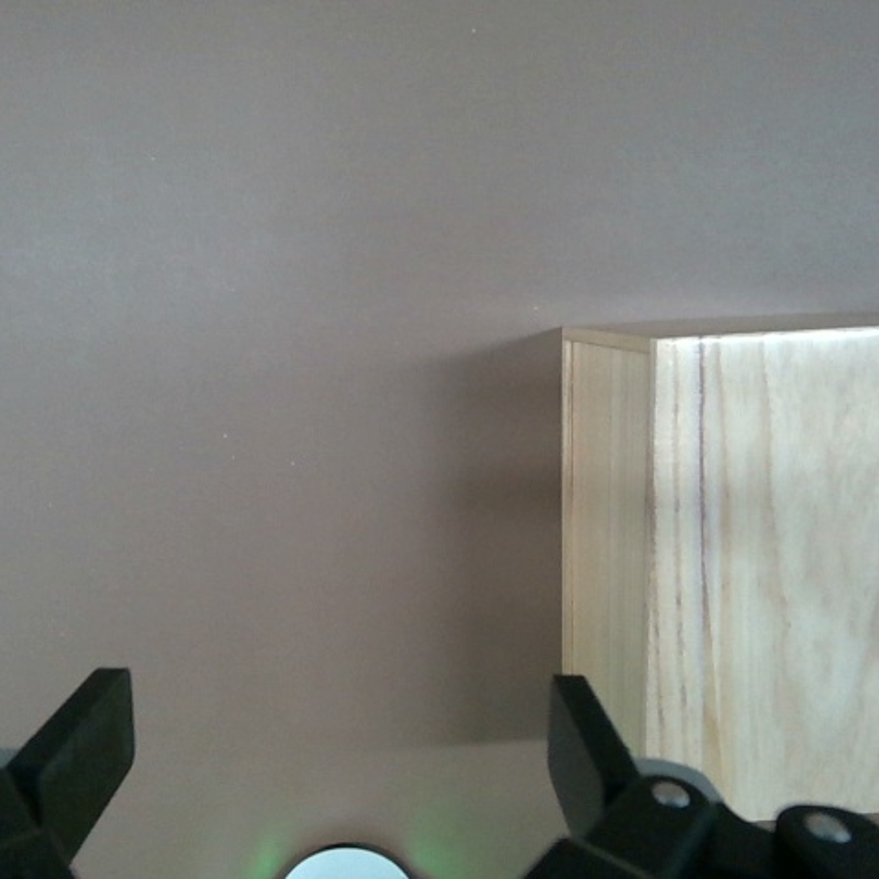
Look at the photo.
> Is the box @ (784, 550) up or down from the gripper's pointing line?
down
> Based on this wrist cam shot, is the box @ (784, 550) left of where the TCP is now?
no
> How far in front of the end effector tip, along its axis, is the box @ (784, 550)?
292 mm
